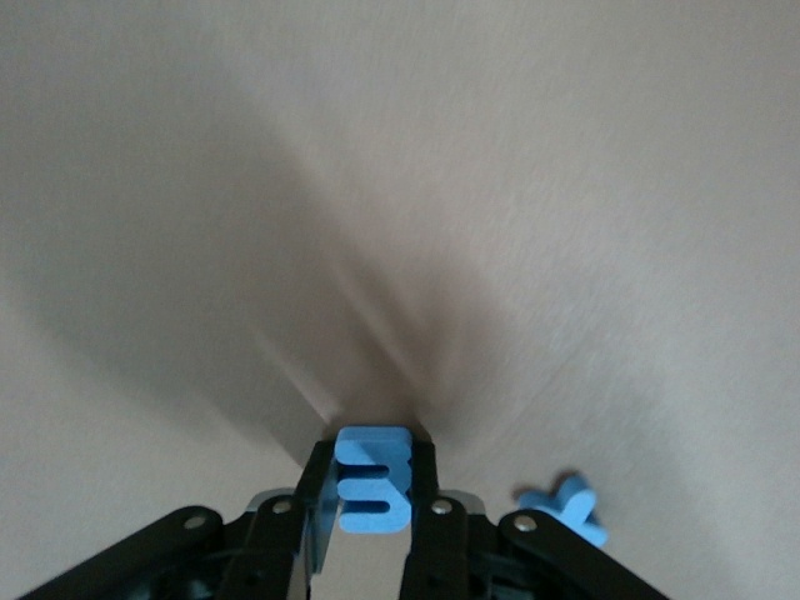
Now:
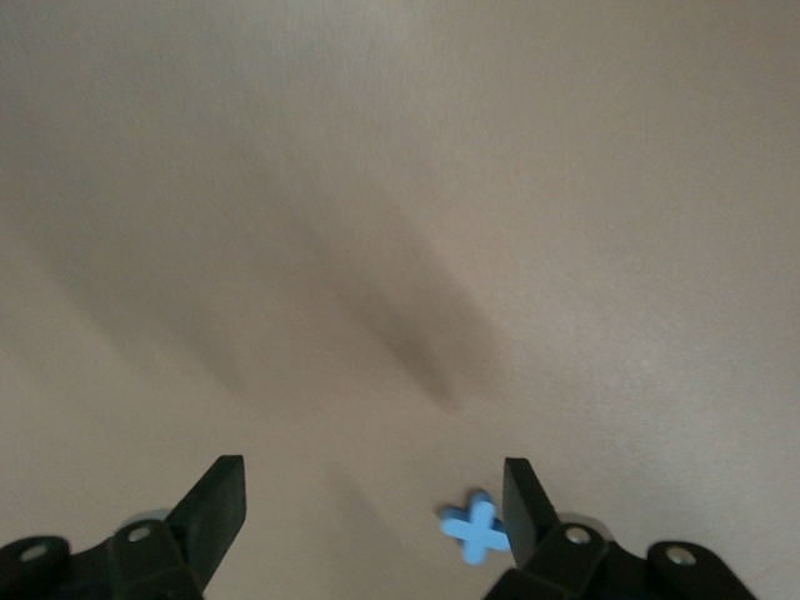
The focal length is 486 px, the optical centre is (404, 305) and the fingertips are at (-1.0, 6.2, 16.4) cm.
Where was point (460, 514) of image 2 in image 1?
[545, 500]
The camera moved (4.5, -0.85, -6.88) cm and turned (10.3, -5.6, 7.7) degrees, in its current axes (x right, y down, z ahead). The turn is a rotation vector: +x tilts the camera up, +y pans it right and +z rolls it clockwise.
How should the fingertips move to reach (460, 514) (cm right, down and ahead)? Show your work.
Same point in image 1: (545, 500)
Lens distortion: small
Corrected for the turn = (545, 500) rotated by (-10.3, 5.6, -7.7) degrees = (649, 593)
Disparity in x = 649 − 460 = 189 px
Pixels from centre = 649 − 404 = 245 px
Depth = (focal length × move right − pixels from centre × move ahead) / disparity = (486 × 4.5 − 245 × (-6.88)) / 189 = (2187 − (-1685.6)) / 189 = 3872.6 / 189 = 20.5 cm
Right of the camera = (x − centre x) × depth / focal length = (460 − 404) × 20.5 / 486 = 2.4 cm
Down from the camera = (y − centre y) × depth / focal length = (514 − 305) × 20.5 / 486 = 8.8 cm
From the fingertips = (right, down, depth) − fingertips = (2.4, 8.8, 20.5) − (-1.0, 6.2, 16.4) = (3.4, 2.6, 4.1) cm
Between the fingers? no
